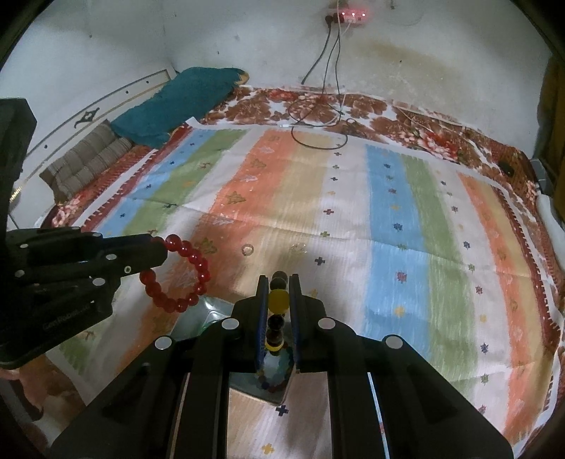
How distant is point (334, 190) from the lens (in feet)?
1.488

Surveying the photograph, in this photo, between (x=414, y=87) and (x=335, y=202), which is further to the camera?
(x=414, y=87)

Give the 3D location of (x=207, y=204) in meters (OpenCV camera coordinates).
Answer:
(-0.152, -0.054, 0.427)

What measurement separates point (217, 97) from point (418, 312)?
3.353ft

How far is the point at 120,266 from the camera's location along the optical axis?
10.0 centimetres

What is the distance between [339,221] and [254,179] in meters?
0.216

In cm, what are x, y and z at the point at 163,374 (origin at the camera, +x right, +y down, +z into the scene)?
(-3.7, 4.5, 4.9)

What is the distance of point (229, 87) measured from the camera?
84.2 cm

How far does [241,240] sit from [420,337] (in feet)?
1.085

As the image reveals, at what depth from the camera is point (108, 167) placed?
0.571 metres

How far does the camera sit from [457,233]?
36.8 centimetres

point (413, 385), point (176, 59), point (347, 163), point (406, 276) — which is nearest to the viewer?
point (413, 385)

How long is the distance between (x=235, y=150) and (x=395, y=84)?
751 mm

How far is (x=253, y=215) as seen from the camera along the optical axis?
40.9cm

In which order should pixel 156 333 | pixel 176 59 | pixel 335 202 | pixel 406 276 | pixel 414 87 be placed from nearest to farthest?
pixel 156 333
pixel 406 276
pixel 335 202
pixel 414 87
pixel 176 59

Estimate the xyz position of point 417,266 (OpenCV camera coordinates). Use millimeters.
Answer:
(235, 61, 320)

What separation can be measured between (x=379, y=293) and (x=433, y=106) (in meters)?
0.924

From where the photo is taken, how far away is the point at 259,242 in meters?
0.369

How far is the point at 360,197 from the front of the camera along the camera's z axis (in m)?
0.438

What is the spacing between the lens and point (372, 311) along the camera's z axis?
0.913 feet

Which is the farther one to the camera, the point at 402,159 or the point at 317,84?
the point at 317,84

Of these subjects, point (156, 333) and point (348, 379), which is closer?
point (348, 379)

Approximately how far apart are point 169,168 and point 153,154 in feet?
0.489
